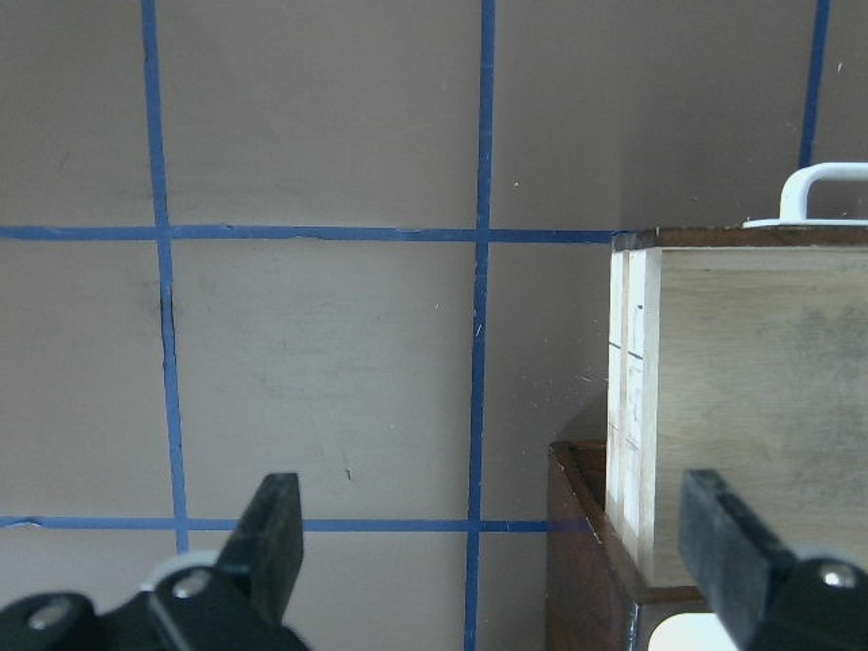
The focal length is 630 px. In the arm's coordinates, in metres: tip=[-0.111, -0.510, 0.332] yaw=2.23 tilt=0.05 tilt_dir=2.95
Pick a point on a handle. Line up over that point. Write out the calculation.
Handle: at (794, 195)
Where the gripper would land: (454, 299)
Offset right in the picture: about 0.176 m
Offset up in the picture: about 0.072 m
Picture right, in the arm's axes = (cos(yaw), sin(yaw)) = (cos(2.23), sin(2.23)) = (-0.612, 0.790)
Picture up, in the arm's axes = (-sin(yaw), cos(yaw)) = (-0.790, -0.612)
Move = offset right * picture right + offset up * picture up = 0.176 * (-0.612, 0.790) + 0.072 * (-0.790, -0.612) = (-0.165, 0.095) m
New position = tip + move = (-0.111, -0.510) + (-0.165, 0.095) = (-0.276, -0.415) m
Length of the move = sqrt((-0.165)^2 + 0.095^2) = 0.190 m
Lined up to begin with (within 0.02 m)? 0.190 >= 0.02, so no
